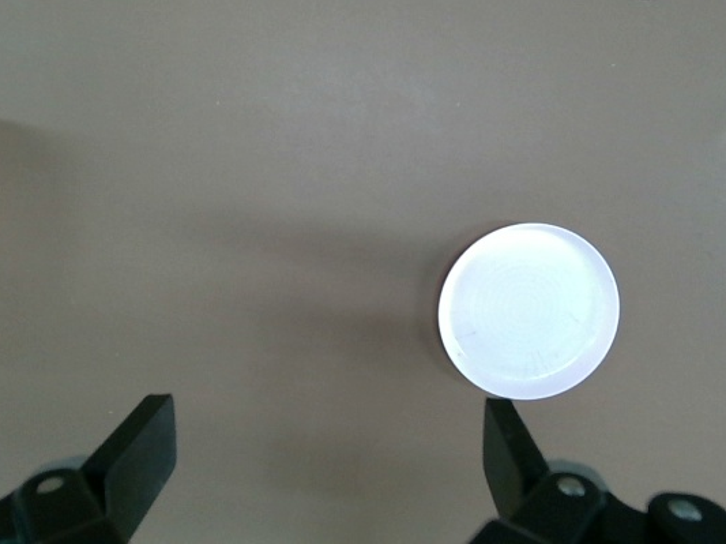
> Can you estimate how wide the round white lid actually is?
About 18.6 cm
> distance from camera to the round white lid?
About 54.9 cm
